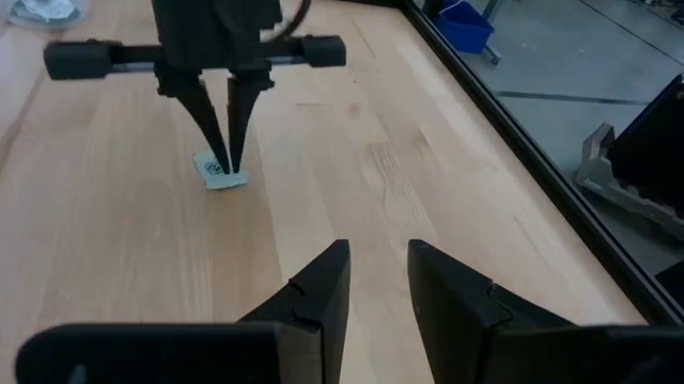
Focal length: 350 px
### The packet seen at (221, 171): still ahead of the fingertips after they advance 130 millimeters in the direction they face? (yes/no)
Yes.

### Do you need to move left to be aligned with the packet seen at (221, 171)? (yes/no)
Yes.

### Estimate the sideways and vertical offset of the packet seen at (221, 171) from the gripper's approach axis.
114 millimeters left, 27 millimeters down.

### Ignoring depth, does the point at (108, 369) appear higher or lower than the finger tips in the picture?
Lower.

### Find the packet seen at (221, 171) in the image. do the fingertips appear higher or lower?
Lower.

